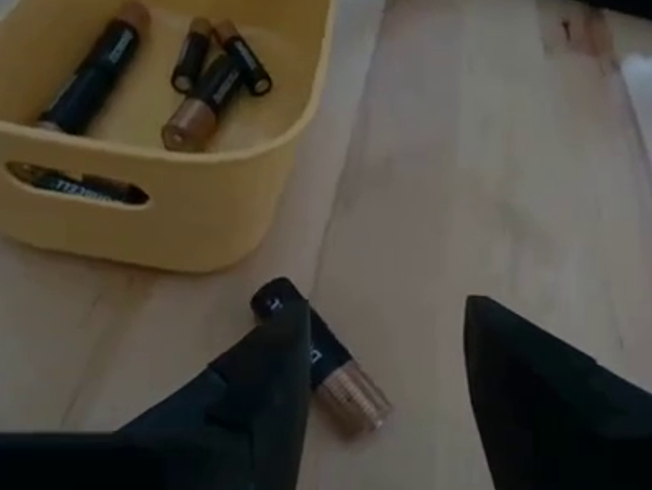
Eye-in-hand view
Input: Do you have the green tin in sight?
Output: Nope.
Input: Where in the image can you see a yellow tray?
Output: [174, 212]
